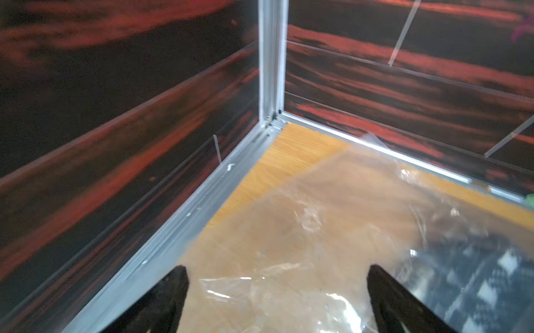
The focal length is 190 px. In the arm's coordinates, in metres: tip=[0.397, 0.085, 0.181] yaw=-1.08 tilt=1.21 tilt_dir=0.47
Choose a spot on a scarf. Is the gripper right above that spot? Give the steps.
Scarf: at (476, 282)
Spot straight below the gripper: (262, 317)
Gap right in the image ≈ 0.289 m
Gap up in the image ≈ 0.035 m
Image right, in the arm's axes = (cos(yaw), sin(yaw)) = (cos(-1.08), sin(-1.08)) = (0.471, -0.882)
Image up, in the arm's axes = (-sin(yaw), cos(yaw)) = (0.882, 0.471)
Move = gap right · image right + gap up · image up = 0.289 · (0.471, -0.882) + 0.035 · (0.882, 0.471) = (0.167, -0.238) m
Goal = tip + move = (0.397, 0.085) + (0.167, -0.238) = (0.564, -0.153) m
Distance to move = √(0.167² + (-0.238)²) = 0.291 m
Lined up (within 0.02 m)? 0.291 ≥ 0.02, so no
